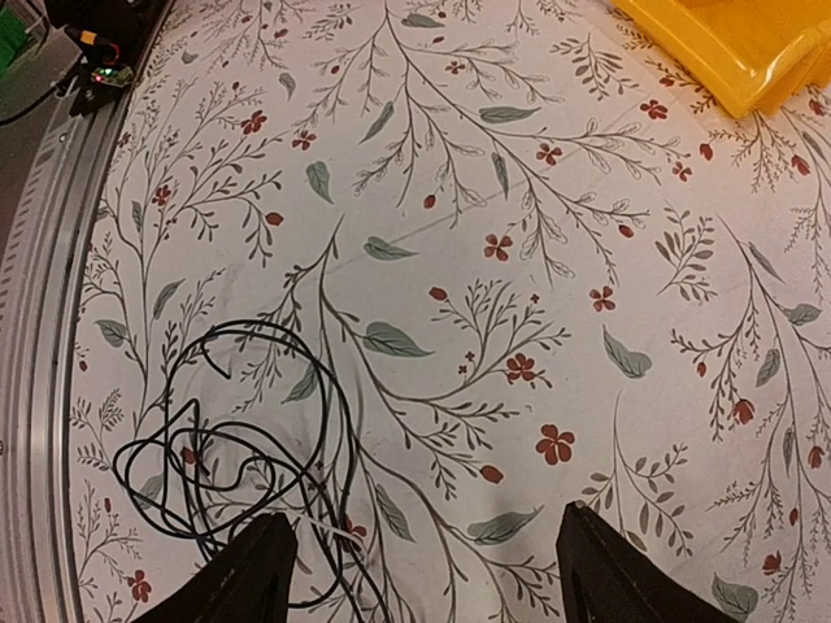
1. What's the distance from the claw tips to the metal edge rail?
34.0 cm
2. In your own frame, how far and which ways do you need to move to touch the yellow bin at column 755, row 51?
24.9 cm right, 16.5 cm up and 21.7 cm forward
